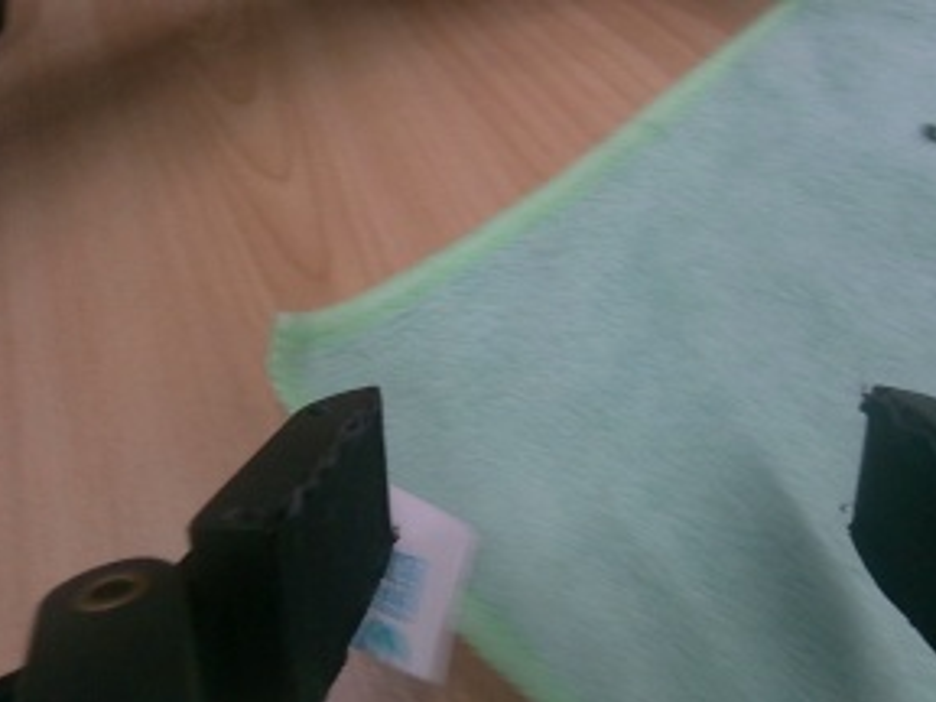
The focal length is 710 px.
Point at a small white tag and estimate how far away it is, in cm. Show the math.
Location: (407, 625)
Endpoints: (396, 669), (436, 508)
Span in pixels = √((436 - 396)² + (669 - 508)²) = 166 px
True span ≈ 3.0 cm
Distance = focal length · true span / span in pixels = 710 · 3.0 / 166 = 12.8 cm
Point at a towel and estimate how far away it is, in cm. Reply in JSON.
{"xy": [918, 203], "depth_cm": 16.1}
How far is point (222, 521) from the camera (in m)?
0.065
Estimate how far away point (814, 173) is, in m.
0.169
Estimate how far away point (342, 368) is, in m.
0.160
